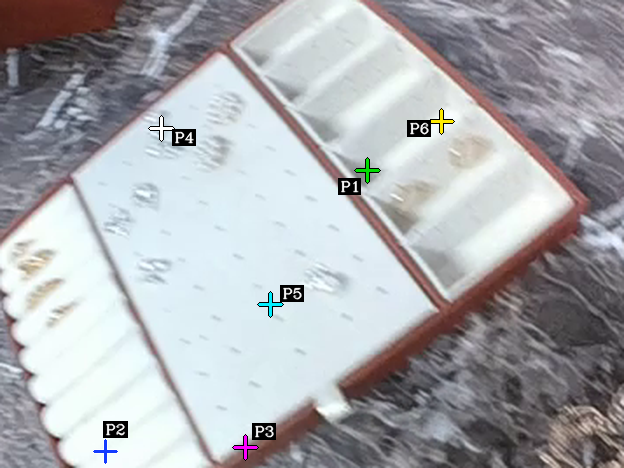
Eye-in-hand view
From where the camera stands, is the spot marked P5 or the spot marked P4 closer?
The spot marked P5.

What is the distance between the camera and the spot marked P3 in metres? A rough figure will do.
0.19 m.

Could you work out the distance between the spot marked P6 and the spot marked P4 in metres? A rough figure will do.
0.12 m.

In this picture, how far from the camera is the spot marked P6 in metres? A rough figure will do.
0.21 m.

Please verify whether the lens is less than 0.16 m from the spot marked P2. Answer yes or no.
No.

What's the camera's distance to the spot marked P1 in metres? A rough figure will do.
0.21 m.

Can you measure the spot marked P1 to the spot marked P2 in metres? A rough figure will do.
0.14 m.

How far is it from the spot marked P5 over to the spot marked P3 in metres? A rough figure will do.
0.05 m.

